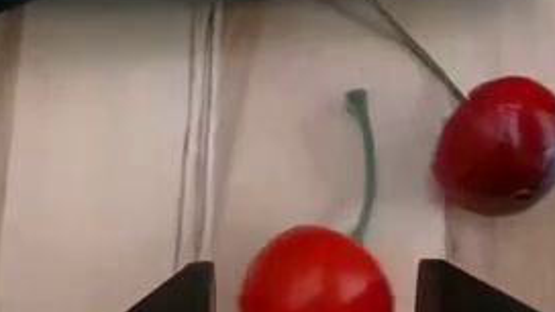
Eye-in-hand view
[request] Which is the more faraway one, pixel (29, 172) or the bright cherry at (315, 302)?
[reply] pixel (29, 172)
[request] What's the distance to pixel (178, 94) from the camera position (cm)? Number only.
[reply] 13.5
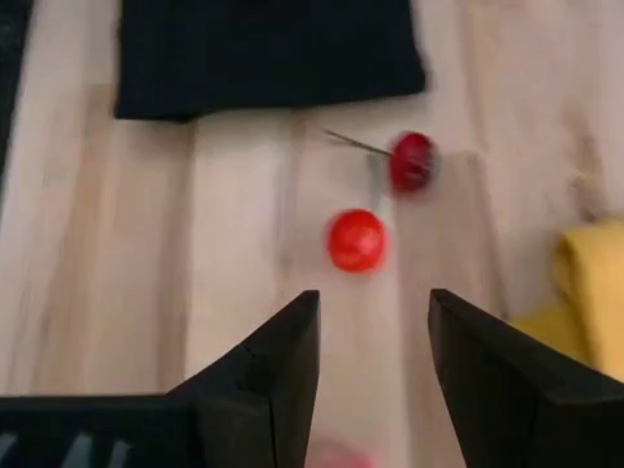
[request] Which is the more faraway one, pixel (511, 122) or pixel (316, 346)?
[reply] pixel (511, 122)
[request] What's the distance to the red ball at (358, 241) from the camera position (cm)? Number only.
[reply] 16.2
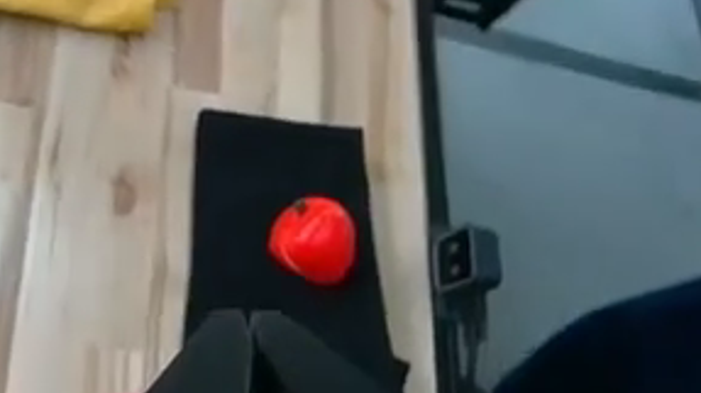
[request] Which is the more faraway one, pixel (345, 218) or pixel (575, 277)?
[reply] pixel (575, 277)
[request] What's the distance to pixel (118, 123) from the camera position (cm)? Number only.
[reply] 57.3
